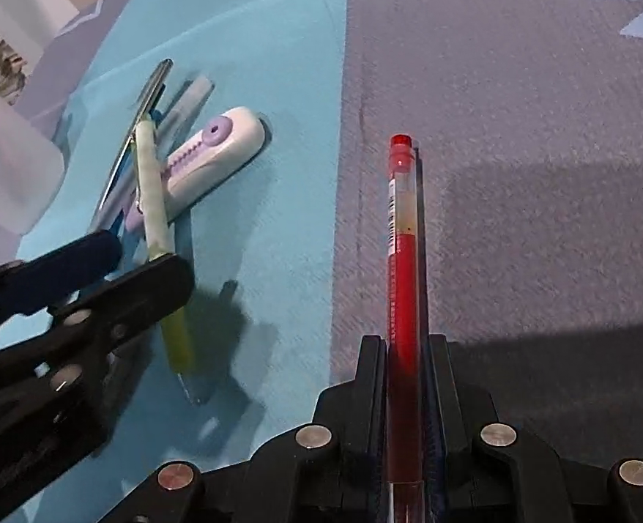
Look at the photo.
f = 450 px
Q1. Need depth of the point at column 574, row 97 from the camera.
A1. roughly 14.1 centimeters

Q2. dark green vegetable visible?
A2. no

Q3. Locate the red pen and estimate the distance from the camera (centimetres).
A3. column 403, row 245, 13.9 centimeters

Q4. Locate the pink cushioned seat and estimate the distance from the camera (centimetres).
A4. No pink cushioned seat in view, so I can't say.

